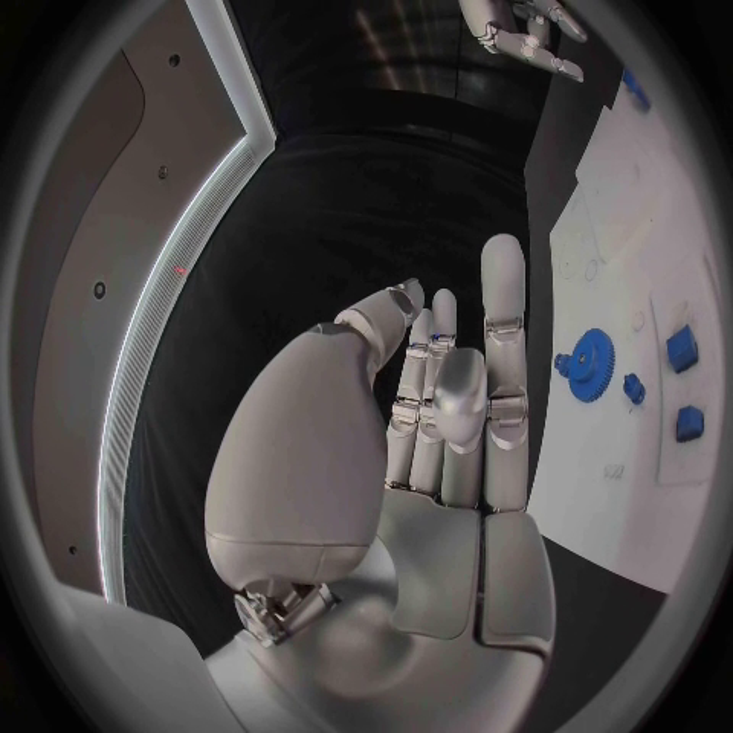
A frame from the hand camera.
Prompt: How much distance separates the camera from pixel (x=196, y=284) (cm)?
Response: 92.8

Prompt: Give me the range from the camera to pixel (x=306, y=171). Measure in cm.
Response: 92.9

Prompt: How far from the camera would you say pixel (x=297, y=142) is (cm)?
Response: 111.5

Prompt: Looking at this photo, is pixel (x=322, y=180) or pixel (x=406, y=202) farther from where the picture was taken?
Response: pixel (x=322, y=180)

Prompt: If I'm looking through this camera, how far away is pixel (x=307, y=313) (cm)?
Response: 65.8

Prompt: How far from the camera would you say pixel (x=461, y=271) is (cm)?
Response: 56.9

